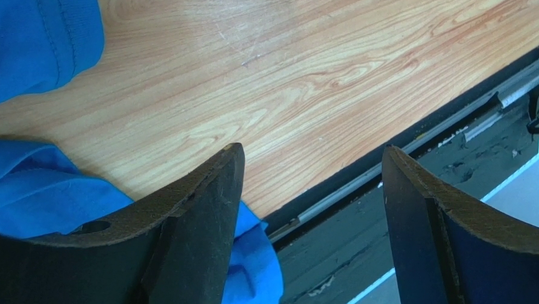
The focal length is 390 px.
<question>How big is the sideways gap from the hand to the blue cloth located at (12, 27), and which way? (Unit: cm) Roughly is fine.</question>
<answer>Left: 11 centimeters</answer>
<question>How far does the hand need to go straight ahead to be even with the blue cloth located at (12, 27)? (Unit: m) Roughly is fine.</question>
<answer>0.03 meters</answer>
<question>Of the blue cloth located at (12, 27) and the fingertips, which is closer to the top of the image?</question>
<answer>The blue cloth located at (12, 27)</answer>
